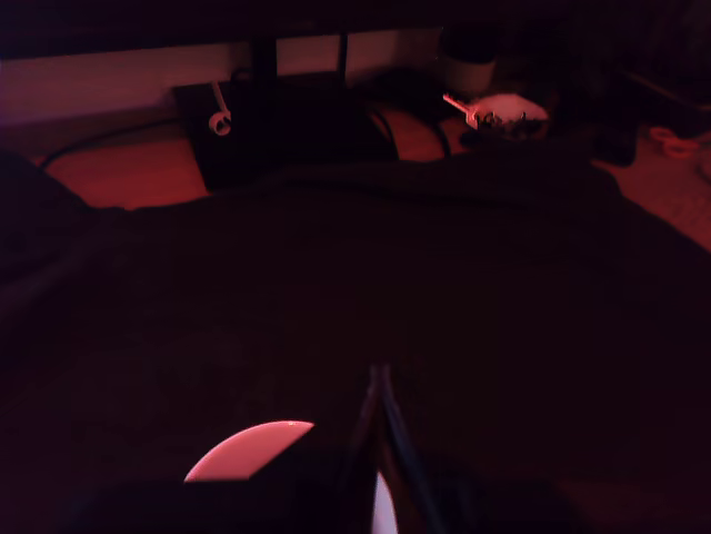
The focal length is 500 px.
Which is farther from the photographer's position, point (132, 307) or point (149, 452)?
point (132, 307)

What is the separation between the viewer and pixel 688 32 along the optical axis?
0.53 metres

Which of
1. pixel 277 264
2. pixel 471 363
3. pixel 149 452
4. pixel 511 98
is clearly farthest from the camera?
pixel 511 98

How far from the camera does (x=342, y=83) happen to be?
0.57 metres

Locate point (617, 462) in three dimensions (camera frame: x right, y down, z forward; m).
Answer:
(0.144, 0.106, 0.281)

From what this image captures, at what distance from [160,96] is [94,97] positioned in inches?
2.36

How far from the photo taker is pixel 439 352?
1.056 feet

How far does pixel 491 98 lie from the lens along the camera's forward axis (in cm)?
54.8

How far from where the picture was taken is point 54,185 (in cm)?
36.8

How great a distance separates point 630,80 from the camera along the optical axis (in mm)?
558

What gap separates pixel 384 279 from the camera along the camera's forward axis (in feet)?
1.18

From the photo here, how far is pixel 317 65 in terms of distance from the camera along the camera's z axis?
1.836ft

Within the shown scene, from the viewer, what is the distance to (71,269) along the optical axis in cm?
33.1

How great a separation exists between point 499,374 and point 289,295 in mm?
147

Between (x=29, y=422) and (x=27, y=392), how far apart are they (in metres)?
0.02

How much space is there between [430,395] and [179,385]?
5.80 inches

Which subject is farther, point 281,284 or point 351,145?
point 351,145

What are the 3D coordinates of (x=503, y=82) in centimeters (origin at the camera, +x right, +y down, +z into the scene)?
(16.8, -21.9, 58.3)

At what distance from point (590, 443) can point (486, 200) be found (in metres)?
0.21

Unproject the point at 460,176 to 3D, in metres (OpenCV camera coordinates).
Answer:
(0.086, -0.081, 0.426)

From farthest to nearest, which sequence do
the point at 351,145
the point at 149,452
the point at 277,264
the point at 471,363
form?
1. the point at 351,145
2. the point at 277,264
3. the point at 471,363
4. the point at 149,452

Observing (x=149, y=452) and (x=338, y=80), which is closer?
(x=149, y=452)

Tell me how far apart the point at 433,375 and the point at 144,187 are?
283 mm
